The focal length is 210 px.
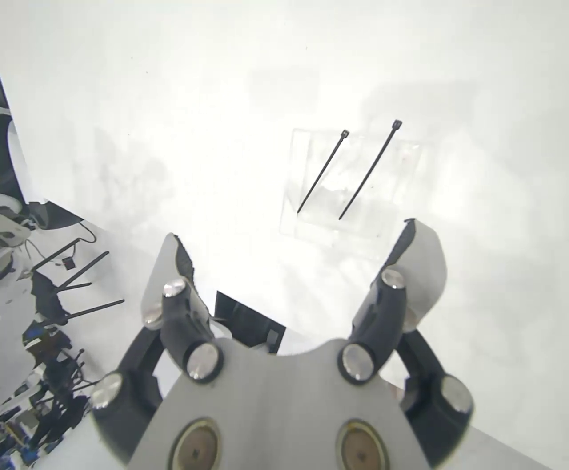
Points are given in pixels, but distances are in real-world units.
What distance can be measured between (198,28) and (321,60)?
0.444ft

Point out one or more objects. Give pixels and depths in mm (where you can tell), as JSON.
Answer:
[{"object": "clear sheet", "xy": [400, 187]}, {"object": "table", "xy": [178, 111], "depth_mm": 239}]

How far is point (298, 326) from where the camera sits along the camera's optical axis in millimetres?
271

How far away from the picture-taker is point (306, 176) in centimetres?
20.6

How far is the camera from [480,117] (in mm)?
145

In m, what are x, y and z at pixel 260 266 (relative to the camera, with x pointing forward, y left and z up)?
(0.265, 0.036, -0.052)

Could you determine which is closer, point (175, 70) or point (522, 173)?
point (522, 173)

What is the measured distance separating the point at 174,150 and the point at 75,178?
27.4cm

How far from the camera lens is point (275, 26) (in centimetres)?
17.3

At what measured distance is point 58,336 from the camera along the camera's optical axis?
3.02 meters

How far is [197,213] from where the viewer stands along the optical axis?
279 millimetres

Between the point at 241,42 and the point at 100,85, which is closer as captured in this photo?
the point at 241,42

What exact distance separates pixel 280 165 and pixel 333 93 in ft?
0.26

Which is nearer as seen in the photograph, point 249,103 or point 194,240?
point 249,103

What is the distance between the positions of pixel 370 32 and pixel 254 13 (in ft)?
0.34

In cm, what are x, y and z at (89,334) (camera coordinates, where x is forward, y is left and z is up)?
(278.6, 283.6, -151.6)

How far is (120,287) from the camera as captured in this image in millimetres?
2036

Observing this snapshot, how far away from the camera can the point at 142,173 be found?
297mm
